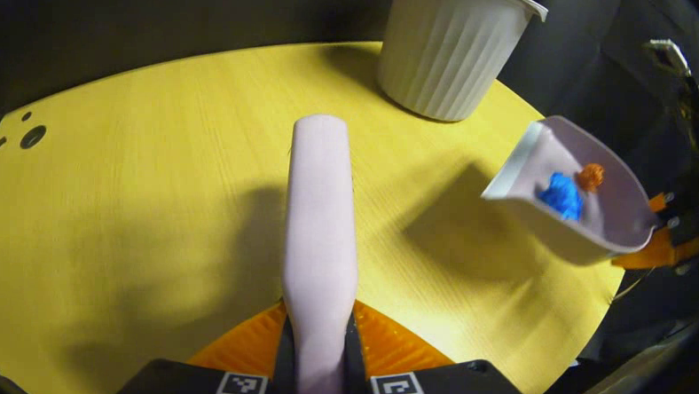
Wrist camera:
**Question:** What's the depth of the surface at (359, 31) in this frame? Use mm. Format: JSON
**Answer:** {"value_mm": 456}

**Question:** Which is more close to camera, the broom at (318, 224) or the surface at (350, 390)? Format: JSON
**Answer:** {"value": "surface at (350, 390)"}

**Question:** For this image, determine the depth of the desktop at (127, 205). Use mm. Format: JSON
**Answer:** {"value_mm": 200}

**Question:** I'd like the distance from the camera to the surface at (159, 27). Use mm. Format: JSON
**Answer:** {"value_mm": 284}

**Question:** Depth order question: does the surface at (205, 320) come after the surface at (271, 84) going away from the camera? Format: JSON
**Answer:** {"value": false}

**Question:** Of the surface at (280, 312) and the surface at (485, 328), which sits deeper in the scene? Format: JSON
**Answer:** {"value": "surface at (485, 328)"}

